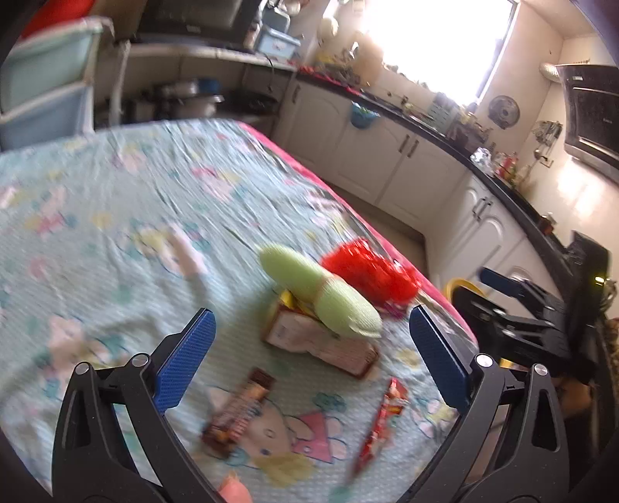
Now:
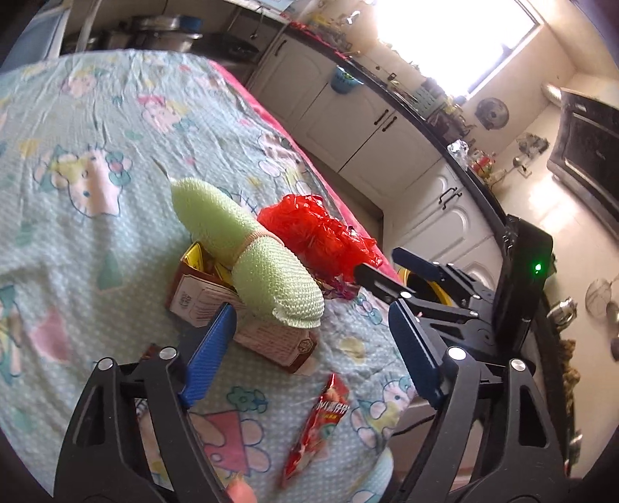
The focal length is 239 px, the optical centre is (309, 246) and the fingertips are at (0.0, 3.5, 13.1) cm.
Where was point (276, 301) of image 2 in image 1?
[350, 325]
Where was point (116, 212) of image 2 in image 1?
[206, 273]
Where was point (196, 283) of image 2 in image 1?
[291, 318]
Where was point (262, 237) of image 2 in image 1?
[333, 280]
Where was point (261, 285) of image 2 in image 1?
[338, 314]
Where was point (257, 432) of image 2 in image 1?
[338, 427]
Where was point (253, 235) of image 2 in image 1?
[326, 279]
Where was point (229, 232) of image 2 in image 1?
[308, 279]
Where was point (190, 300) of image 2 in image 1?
[287, 331]
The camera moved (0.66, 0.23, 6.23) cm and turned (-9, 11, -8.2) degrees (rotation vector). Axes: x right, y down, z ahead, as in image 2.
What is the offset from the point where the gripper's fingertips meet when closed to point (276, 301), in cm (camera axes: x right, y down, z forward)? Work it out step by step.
In image 1: (350, 325)
Lens distortion: too large to triangulate
Depth by eye: about 10.4 cm
Right of the camera = (x - centre x) * depth / focal length = (276 - 309) * 10.4 / 239 = -1.4 cm
Down from the camera = (y - centre y) * depth / focal length = (301 - 246) * 10.4 / 239 = 2.4 cm
From the fingertips = (right, down, depth) - fingertips = (-1.4, 2.4, 10.4) - (0.0, 3.5, 13.1) = (-1.4, -1.1, -2.7) cm
Would closing now pinch that exact spot? maybe
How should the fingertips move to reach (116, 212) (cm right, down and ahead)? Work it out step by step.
In image 1: (206, 273)
Lens distortion: too large to triangulate
Depth by eye: about 14.7 cm
Right of the camera: about -15.8 cm
Down from the camera: about -2.8 cm
From the fingertips = (right, down, depth) - fingertips = (-15.8, -2.8, 14.7) - (0.0, 3.5, 13.1) = (-15.8, -6.3, 1.6) cm
Would closing now pinch that exact spot? no
